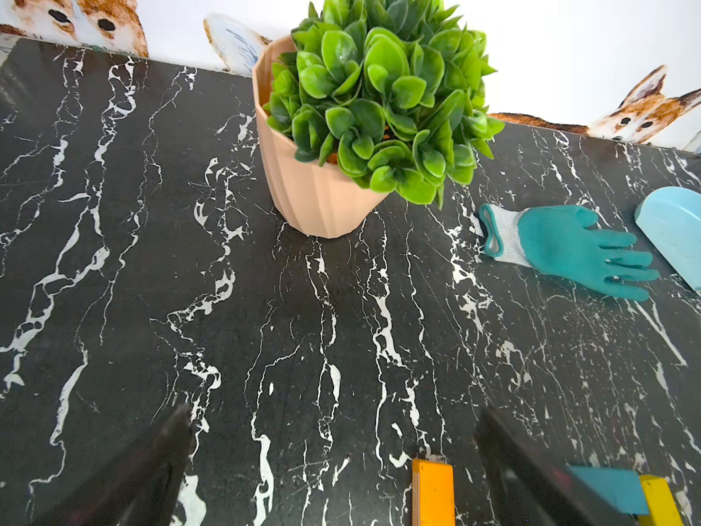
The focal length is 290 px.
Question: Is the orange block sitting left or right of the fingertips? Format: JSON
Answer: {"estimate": "right"}

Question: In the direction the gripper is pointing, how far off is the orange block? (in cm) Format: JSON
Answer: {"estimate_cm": 6.1}

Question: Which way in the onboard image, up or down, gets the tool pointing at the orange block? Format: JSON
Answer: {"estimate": "down"}

